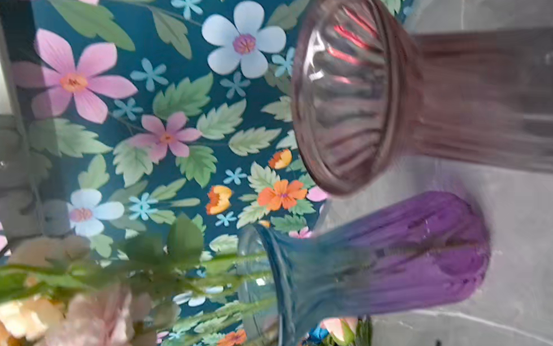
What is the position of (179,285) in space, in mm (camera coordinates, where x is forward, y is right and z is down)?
(323, -70, 82)

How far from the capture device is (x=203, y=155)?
21.29 inches

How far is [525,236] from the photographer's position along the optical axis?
0.30 metres

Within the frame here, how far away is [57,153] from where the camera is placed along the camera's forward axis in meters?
0.48

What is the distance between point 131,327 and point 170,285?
43 mm

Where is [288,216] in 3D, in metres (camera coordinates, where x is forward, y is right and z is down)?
(0.691, 0.030, 0.072)

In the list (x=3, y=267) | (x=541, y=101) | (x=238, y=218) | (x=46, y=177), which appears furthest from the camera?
(x=238, y=218)

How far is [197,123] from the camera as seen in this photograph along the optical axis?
0.50 m

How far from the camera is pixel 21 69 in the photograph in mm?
403

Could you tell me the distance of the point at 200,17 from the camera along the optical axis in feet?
1.32

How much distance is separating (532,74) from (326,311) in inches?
8.37

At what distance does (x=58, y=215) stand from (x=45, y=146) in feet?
0.36

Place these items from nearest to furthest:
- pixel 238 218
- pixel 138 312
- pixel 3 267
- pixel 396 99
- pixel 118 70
pixel 396 99 < pixel 138 312 < pixel 3 267 < pixel 118 70 < pixel 238 218

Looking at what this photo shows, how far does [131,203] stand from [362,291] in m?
0.37

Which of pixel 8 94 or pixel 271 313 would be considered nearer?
pixel 271 313

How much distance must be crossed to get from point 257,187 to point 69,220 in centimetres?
24.3

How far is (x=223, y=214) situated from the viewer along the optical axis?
0.64m

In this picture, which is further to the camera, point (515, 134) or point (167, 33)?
point (167, 33)

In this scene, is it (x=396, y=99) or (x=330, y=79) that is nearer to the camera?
(x=396, y=99)

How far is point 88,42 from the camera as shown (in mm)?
399

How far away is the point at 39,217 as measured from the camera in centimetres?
48.9

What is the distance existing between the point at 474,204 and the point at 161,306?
292mm

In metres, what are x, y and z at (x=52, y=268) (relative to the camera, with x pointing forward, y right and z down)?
(0.321, -0.156, 0.064)
